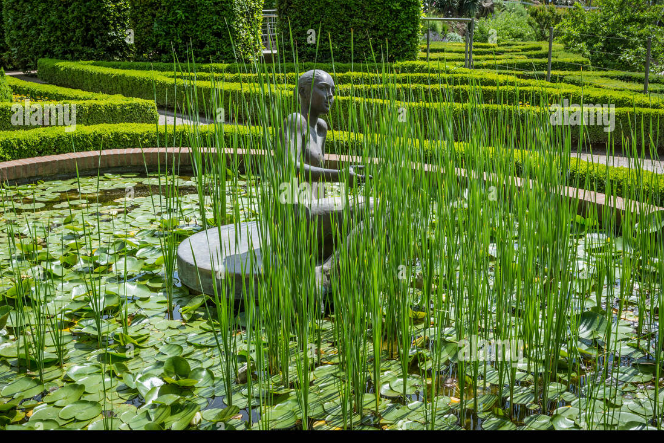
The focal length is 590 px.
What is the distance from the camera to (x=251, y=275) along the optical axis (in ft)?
6.78

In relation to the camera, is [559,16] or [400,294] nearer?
[400,294]

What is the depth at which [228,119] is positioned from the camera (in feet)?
30.2

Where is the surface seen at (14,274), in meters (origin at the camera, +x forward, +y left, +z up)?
(2.49, 1.35, -0.23)

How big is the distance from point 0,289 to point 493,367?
103 inches

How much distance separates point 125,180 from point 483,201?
13.3 ft

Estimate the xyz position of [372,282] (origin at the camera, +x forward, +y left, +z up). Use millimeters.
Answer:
(2133, -145, -219)

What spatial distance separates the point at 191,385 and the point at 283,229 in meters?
0.76

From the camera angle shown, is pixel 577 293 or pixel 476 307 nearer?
pixel 476 307

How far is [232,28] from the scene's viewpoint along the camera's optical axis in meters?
12.3

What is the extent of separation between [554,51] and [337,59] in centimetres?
865

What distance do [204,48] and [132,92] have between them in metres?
2.78

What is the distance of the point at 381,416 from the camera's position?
85.9 inches

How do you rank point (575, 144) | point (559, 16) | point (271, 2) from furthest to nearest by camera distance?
point (559, 16) → point (271, 2) → point (575, 144)

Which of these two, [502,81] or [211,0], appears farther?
[211,0]

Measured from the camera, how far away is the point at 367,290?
2.29m

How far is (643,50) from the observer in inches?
540

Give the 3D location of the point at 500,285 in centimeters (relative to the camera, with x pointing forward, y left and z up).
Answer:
(230, -64, -25)

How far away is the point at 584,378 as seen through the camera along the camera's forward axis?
2.50 metres

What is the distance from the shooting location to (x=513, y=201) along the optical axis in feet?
8.10

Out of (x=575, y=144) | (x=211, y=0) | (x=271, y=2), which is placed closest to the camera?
(x=575, y=144)

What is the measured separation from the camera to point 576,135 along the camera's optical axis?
7.88m

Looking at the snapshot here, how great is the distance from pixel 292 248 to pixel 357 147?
1.71ft
